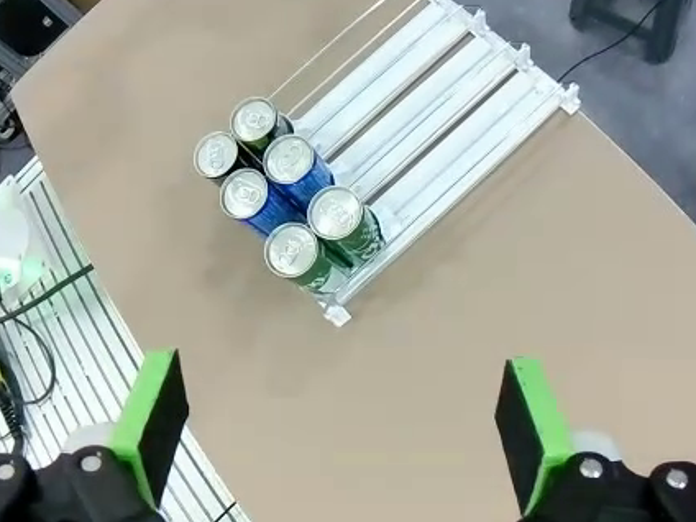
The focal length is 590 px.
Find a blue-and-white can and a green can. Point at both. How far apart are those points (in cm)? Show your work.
Blue-and-white can: at (294, 168), depth ~ 56.4 cm
Green can: at (342, 220), depth ~ 53.5 cm
Gap across the image ~ 6.7 cm
Depth gap = 56.4 - 53.5 = 2.9 cm
Straight-line distance = sqrt(gap across the image**2 + depth gap**2) = sqrt(6.7**2 + 2.9**2) = 7.3 cm
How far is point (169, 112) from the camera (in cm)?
80.7
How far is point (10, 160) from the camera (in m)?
2.019
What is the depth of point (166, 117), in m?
0.806
